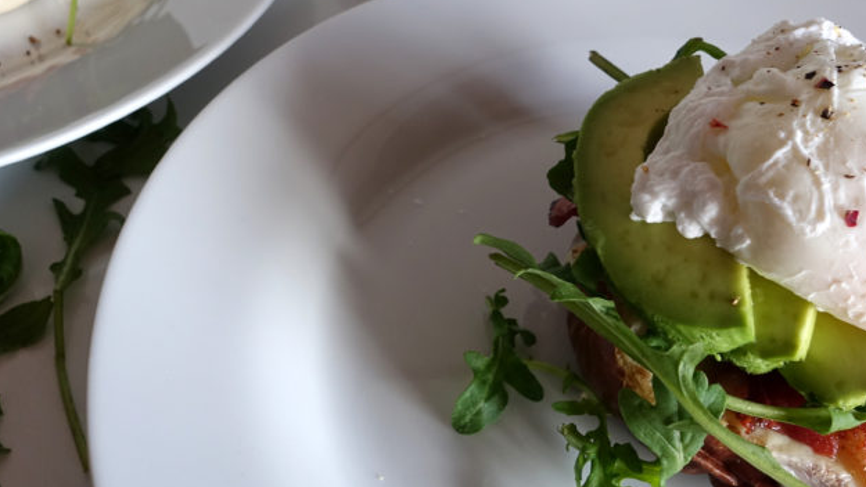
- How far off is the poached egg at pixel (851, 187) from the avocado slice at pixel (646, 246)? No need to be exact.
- Best guess: 4 cm.
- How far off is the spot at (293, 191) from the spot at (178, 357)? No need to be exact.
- Best guess: 6 cm.
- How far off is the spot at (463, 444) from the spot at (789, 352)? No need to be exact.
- Best guess: 8 cm.
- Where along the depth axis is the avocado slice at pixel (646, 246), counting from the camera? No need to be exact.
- 30 cm, roughly.
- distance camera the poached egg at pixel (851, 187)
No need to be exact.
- 28 cm or so.
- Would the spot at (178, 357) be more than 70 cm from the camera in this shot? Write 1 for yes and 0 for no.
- 0
